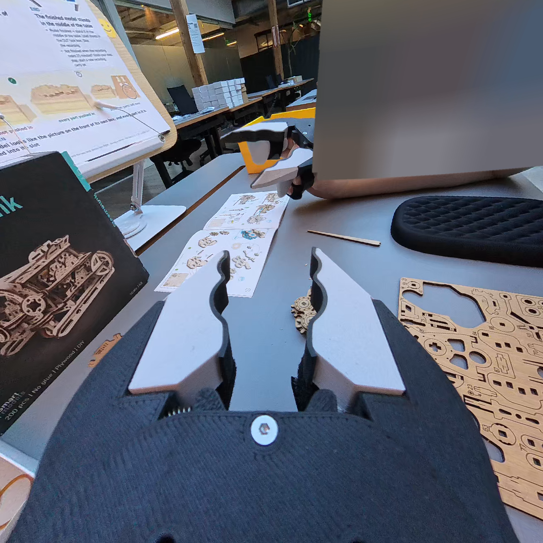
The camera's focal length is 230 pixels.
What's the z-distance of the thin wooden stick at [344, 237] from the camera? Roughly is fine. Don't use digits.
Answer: Thirty-two centimetres.
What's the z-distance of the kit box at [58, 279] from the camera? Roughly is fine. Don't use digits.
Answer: Twenty-two centimetres.
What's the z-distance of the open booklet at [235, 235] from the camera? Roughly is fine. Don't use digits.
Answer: Thirty-seven centimetres.
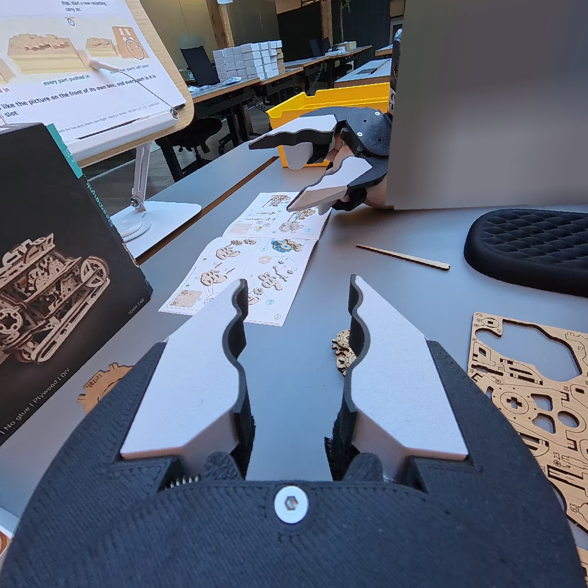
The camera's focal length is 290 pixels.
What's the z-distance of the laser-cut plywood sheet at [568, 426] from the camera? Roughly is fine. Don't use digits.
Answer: Seventeen centimetres.
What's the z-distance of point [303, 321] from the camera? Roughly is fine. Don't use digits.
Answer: Twenty-six centimetres.
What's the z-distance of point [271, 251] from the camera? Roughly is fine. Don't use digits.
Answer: Thirty-five centimetres.
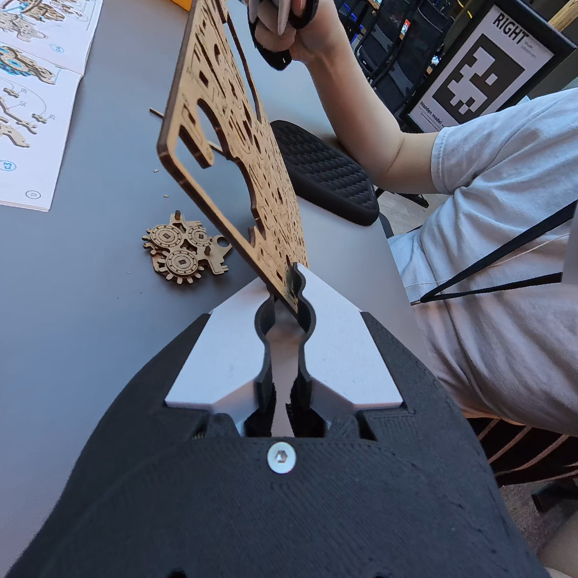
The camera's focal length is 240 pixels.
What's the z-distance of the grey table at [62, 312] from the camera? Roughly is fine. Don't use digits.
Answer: Thirteen centimetres.
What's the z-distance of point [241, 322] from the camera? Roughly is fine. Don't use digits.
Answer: Nine centimetres.
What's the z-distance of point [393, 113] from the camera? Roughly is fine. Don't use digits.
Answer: One hundred ninety-two centimetres.
